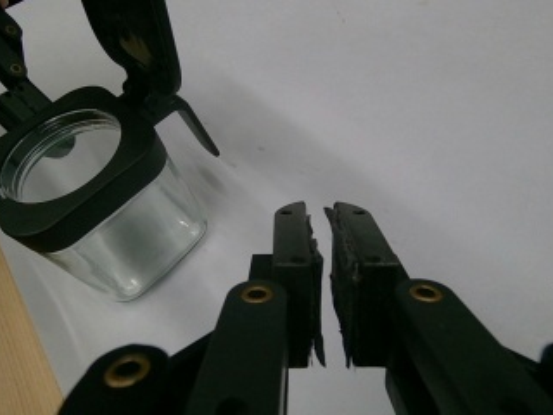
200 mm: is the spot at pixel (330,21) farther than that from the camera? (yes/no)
Yes

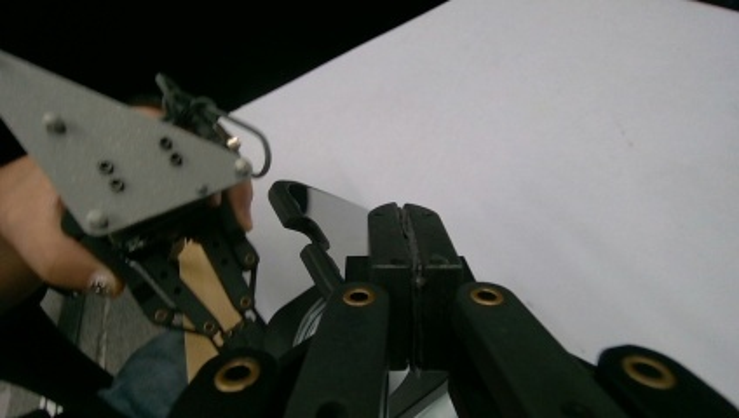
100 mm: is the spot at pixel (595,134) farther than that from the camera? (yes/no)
Yes

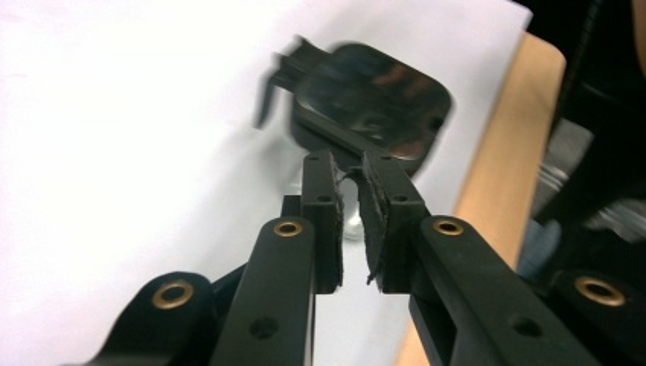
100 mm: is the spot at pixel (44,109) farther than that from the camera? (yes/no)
Yes

